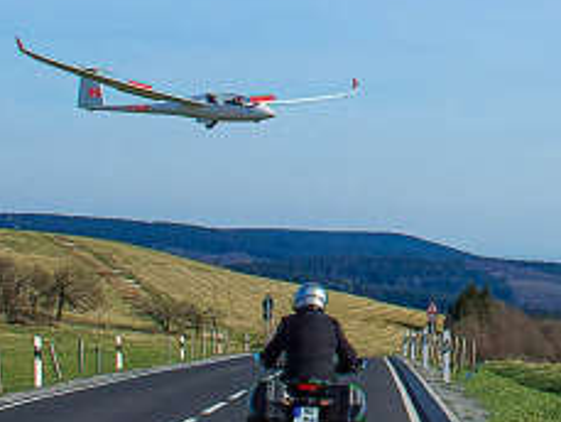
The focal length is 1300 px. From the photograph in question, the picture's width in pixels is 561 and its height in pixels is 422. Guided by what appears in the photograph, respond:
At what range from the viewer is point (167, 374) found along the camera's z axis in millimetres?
39011

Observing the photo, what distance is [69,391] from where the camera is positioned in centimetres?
2862

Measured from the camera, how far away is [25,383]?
111 ft

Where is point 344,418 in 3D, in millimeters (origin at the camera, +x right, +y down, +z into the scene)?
(596, 1892, 12049)

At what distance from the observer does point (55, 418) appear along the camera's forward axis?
2092cm

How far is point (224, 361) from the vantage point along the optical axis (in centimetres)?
5244

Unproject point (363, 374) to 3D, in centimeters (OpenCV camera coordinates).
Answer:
(266, 513, 4133)

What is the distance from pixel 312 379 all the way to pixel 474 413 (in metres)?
10.9

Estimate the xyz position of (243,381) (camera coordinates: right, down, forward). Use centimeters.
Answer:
(-91, 439, 3435)

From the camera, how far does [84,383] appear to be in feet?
105

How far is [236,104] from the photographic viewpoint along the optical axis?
3739 centimetres

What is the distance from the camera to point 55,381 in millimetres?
33831

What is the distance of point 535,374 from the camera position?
161 ft

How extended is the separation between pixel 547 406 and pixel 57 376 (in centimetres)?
1423
